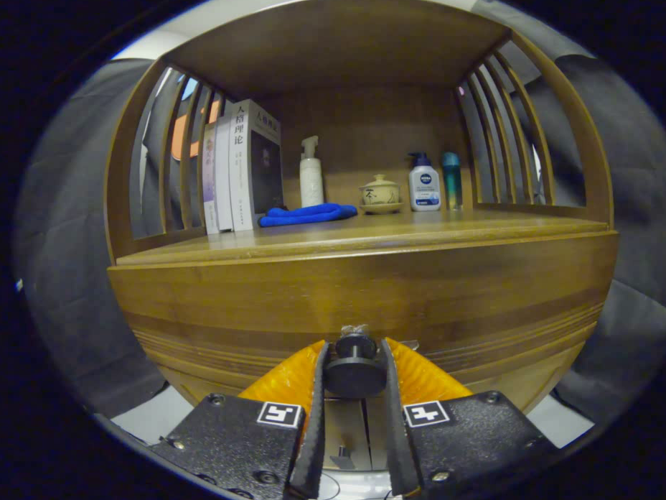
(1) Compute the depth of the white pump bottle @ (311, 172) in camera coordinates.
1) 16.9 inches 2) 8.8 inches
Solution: 1
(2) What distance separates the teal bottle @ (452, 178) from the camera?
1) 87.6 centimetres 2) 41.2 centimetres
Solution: 2
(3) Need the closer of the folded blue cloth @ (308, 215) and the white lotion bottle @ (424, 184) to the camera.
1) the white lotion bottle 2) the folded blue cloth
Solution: 2
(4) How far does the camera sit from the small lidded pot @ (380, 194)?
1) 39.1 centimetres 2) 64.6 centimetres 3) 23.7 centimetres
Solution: 1
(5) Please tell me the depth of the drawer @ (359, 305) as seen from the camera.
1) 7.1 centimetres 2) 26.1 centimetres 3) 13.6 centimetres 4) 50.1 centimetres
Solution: 3
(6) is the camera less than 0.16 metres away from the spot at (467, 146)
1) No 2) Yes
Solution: 1
